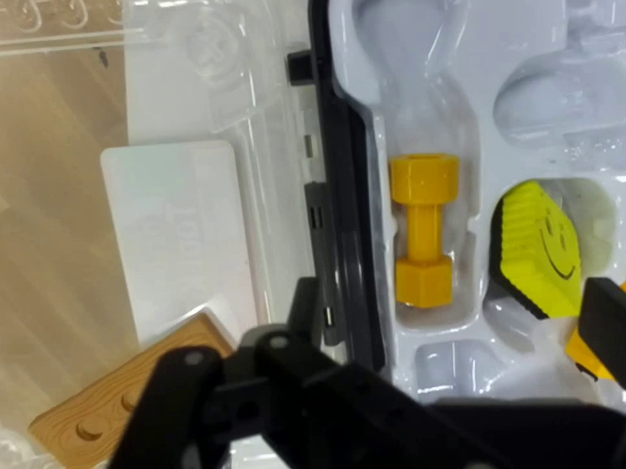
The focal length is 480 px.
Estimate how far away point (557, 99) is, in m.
0.222
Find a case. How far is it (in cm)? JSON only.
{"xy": [533, 39], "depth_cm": 20.5}
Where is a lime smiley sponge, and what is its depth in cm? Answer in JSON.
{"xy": [540, 250], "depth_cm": 21.2}
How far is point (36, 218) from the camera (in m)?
0.250
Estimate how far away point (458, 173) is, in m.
0.213
